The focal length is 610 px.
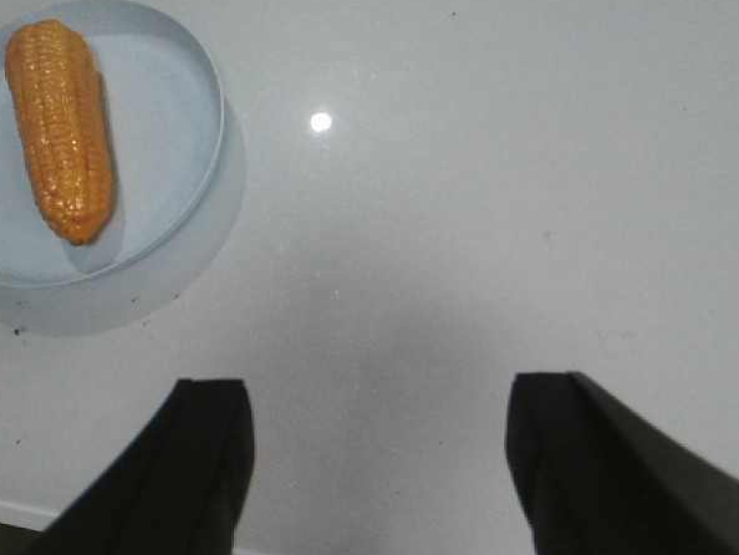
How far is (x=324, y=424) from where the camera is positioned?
0.31 meters

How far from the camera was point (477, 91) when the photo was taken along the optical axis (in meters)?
0.35

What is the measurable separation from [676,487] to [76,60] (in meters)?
0.36

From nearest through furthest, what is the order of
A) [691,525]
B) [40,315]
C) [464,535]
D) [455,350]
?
1. [691,525]
2. [464,535]
3. [455,350]
4. [40,315]

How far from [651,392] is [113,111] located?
335 mm

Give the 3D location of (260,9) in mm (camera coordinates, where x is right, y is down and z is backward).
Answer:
(-69, -169, -383)

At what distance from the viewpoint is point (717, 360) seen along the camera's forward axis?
30.0 cm

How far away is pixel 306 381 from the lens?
0.31 meters

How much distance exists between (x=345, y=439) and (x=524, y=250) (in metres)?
0.13

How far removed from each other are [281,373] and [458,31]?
8.89 inches

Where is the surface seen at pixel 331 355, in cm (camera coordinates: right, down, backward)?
(-1.9, 4.0, -31.5)

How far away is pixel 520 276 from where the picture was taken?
0.32 m

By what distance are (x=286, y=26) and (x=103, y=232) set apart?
166 millimetres

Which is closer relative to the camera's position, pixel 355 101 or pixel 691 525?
pixel 691 525

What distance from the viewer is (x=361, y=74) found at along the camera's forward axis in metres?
0.36

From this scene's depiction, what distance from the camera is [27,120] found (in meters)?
0.32

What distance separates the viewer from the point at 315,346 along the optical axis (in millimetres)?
318

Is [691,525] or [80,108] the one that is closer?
[691,525]

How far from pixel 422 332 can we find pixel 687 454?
0.761ft

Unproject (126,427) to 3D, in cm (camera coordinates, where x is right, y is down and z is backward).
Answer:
(-12.2, 7.5, -31.3)

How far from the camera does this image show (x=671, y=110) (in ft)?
1.11

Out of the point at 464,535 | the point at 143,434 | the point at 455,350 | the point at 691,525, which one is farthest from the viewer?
the point at 455,350

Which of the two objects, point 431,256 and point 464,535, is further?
point 431,256
